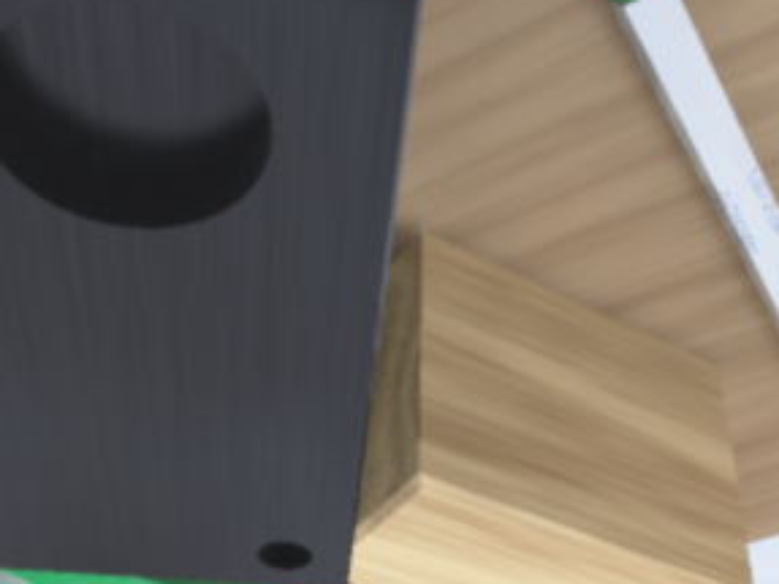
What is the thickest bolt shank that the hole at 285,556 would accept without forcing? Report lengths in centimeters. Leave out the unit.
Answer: 0.7
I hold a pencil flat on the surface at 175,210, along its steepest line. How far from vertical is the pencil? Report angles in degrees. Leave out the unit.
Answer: 0
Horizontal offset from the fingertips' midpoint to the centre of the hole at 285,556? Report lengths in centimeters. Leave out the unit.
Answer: 4.2
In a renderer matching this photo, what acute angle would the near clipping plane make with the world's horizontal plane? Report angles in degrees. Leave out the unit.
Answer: 48
